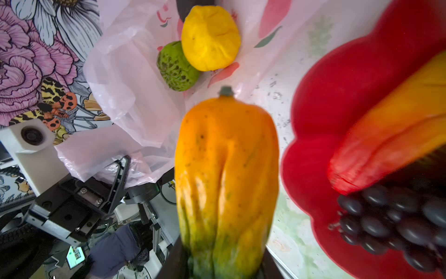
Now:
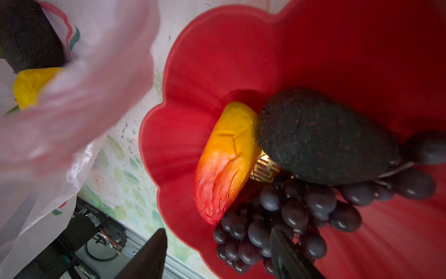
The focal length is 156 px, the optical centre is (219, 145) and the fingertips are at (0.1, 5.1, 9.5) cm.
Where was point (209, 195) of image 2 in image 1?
[360, 159]
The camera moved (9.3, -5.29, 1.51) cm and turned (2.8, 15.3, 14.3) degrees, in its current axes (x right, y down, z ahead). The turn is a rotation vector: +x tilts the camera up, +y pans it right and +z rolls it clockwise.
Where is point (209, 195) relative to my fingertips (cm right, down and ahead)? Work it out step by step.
Same point in image 1: (360, 159)
Lens distortion: small
Without the rotation = (360, 159) rotated by (-2.8, -15.3, -14.3) degrees = (298, 139)
Shift in x = 298 − 209 = 89 px
Pixels from centre = 298 − 219 = 79 px
Depth = (focal length × move right − pixels from centre × move ahead) ÷ shift = (156 × 9.3 − 79 × 1.51) ÷ 89 = (1450.8 − 119.29) ÷ 89 = 1331.51 ÷ 89 = 15.0 cm
Right of the camera ≈ -0.9 cm
Down from the camera ≈ 4.4 cm
From the fingertips = (right, down, depth) − fingertips = (-0.9, 4.4, 15.0) − (0.1, 5.1, 9.5) = (-1.0, -0.7, 5.5) cm
Between the fingers? no
